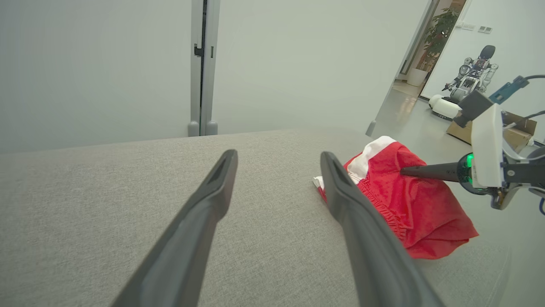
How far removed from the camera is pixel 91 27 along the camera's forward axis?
493 mm

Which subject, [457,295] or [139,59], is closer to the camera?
[457,295]

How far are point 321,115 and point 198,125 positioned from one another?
0.606m

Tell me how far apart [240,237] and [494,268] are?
1.321 ft

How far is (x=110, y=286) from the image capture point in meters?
0.174

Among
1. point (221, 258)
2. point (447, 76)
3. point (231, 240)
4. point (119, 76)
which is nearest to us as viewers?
point (221, 258)

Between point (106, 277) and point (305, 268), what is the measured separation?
0.639 feet

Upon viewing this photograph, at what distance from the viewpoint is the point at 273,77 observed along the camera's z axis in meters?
0.822

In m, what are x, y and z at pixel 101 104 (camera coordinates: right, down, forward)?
(-0.495, -0.123, 0.588)

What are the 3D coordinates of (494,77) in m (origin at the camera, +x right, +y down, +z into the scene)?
(3.236, -1.002, 2.827)

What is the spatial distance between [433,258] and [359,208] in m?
0.287

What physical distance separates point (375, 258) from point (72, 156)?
1.372ft

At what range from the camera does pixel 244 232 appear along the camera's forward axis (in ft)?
0.816

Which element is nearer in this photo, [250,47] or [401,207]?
[401,207]

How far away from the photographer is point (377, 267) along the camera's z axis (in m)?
0.060

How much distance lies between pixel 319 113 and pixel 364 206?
3.306 feet

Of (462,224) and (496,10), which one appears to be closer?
(462,224)

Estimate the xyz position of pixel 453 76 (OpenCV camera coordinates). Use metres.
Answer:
(3.040, -1.178, 3.345)

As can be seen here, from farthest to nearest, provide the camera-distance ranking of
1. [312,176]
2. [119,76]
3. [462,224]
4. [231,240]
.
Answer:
1. [119,76]
2. [312,176]
3. [462,224]
4. [231,240]

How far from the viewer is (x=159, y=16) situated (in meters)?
0.553

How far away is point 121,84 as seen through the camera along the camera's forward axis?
58.9 centimetres

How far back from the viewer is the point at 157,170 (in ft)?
1.018

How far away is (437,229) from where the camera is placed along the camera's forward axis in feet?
0.895
